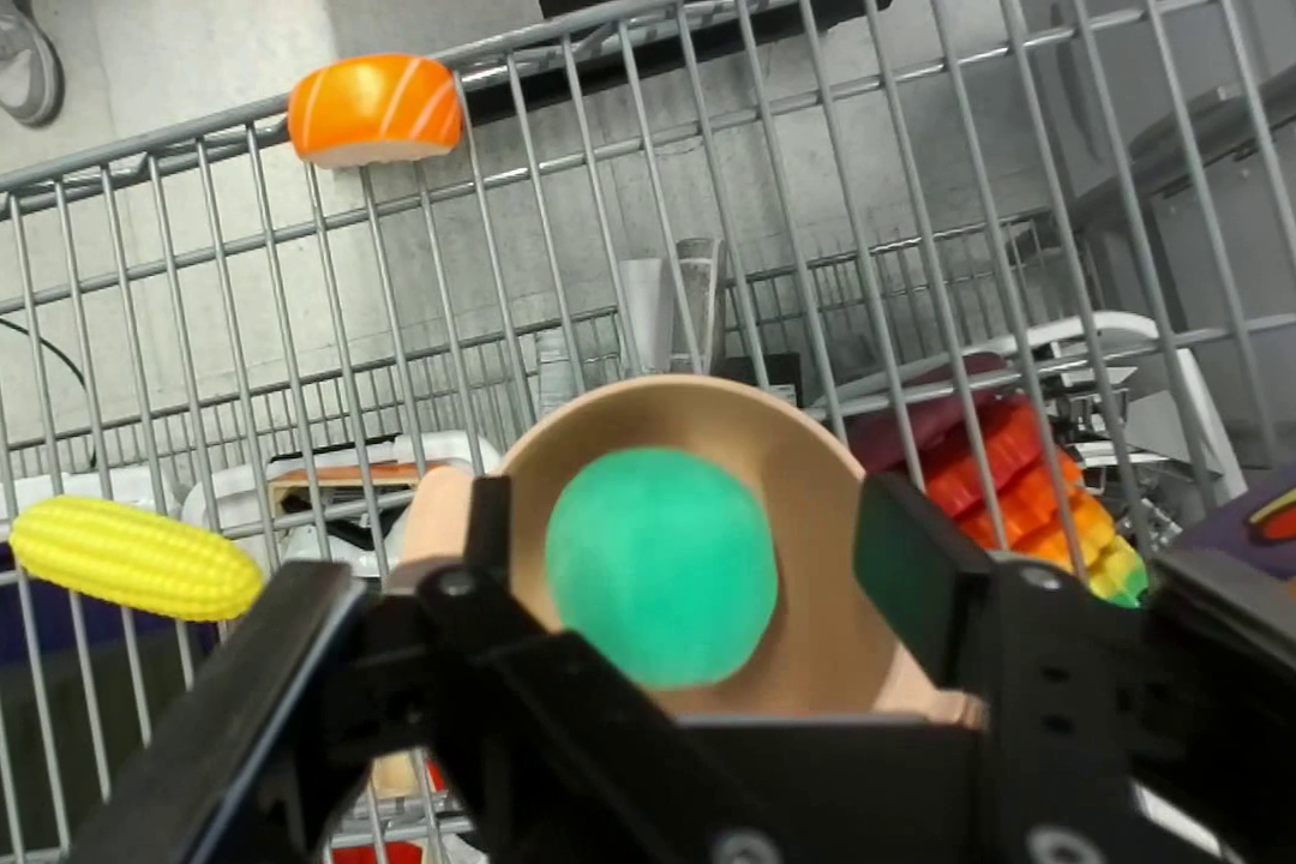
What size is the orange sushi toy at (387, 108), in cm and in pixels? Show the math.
Physical span ≈ 5.9 cm
Endpoints: (286, 119), (463, 100)
Span in the image = √((463 − 286)² + (119 − 100)²) = 178 px
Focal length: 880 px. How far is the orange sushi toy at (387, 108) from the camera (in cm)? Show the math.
Distance = focal length × physical span ÷ span in the image = 880 × 5.9 ÷ 178 = 29.2 cm
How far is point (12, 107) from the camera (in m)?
1.158
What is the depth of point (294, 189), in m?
1.110
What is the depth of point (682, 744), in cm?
8.1
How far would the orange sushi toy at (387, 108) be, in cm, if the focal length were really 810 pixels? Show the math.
Distance = focal length × physical span ÷ span in the image = 810 × 5.9 ÷ 178 = 26.8 cm
